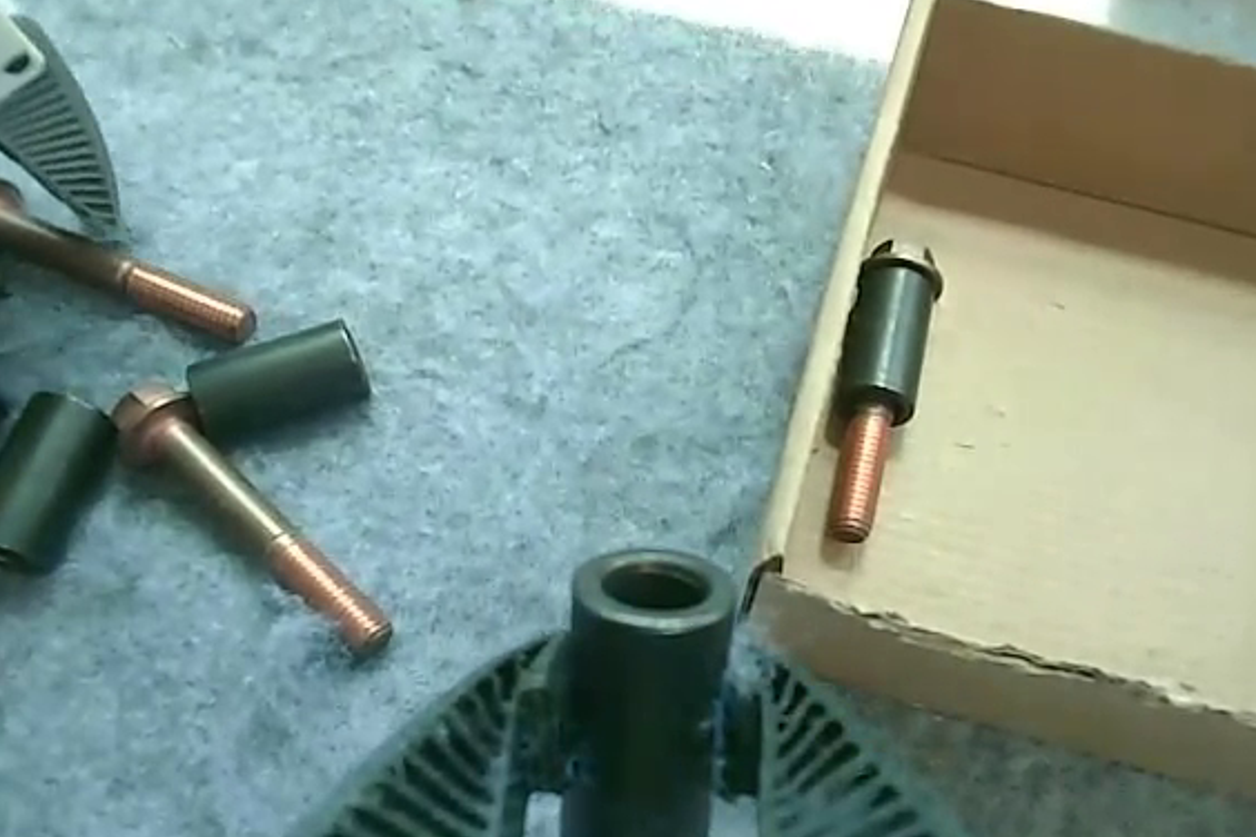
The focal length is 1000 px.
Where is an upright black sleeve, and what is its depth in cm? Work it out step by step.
Pixel: (646, 706)
Edges: (556, 705), (715, 725)
Span in the image = √((715 − 556)² + (725 − 705)²) = 160 px
Real span ≈ 1.9 cm
Distance = focal length × real span / span in the image = 1000 × 1.9 / 160 = 11.9 cm
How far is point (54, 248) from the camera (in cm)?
23.3
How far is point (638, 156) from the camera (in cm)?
26.9
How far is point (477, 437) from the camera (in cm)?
22.7
